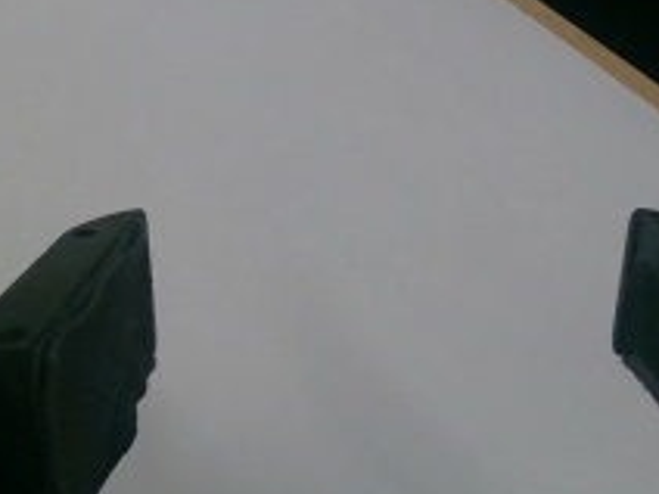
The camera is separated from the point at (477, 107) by 32.6 centimeters.
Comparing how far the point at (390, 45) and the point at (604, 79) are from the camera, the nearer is the point at (390, 45).
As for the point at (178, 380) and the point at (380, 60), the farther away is the point at (380, 60).
